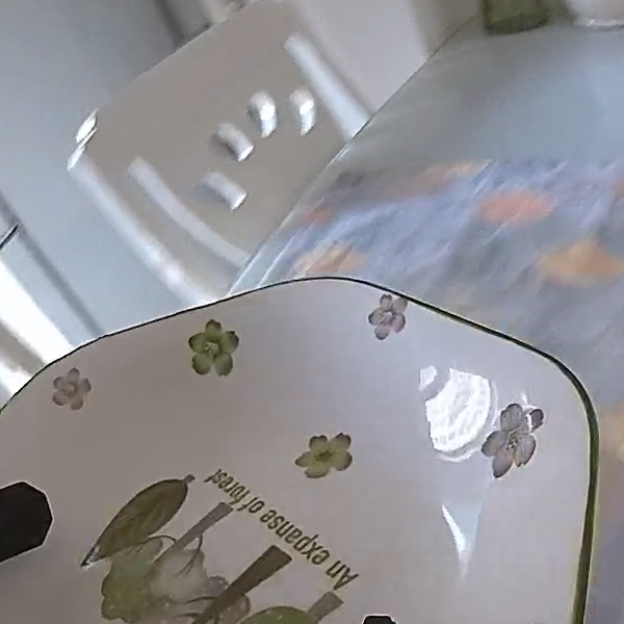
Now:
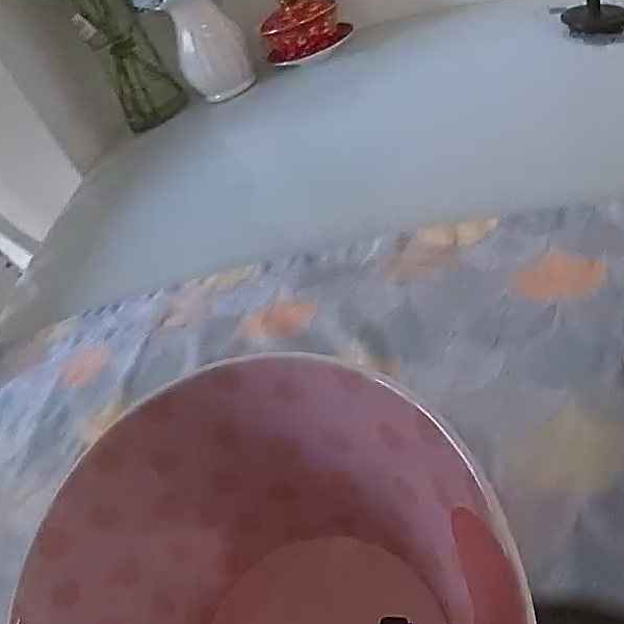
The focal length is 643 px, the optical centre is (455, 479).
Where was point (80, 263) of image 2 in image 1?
[466, 122]
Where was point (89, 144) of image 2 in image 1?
[438, 27]
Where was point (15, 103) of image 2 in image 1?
out of view
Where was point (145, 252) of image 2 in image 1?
[566, 128]
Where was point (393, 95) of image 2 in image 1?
out of view
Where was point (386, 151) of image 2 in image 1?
out of view
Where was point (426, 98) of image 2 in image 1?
out of view
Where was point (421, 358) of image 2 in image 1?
out of view
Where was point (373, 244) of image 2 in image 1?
out of view
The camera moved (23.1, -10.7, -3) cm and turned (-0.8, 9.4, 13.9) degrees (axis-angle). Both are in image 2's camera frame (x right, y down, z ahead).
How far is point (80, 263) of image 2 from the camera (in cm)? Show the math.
In image 1: (466, 122)
Lens distortion: too large to triangulate
Depth ≈ 56.1 cm
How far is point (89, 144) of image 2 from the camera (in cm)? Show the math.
In image 1: (438, 27)
Lens distortion: too large to triangulate
Depth ≈ 69.6 cm
